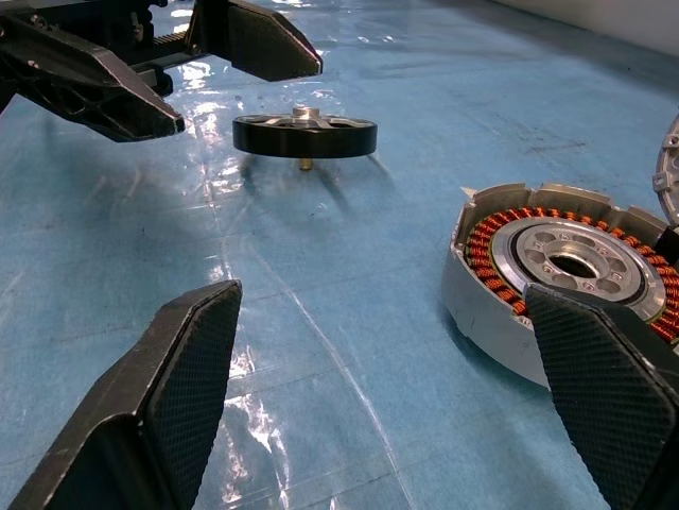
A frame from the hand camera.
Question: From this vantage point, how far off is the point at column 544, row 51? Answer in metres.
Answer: ~0.49 m

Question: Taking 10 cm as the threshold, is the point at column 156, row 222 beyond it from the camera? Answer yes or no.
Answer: Yes

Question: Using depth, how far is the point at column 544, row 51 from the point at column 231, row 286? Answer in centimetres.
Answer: ~54 cm

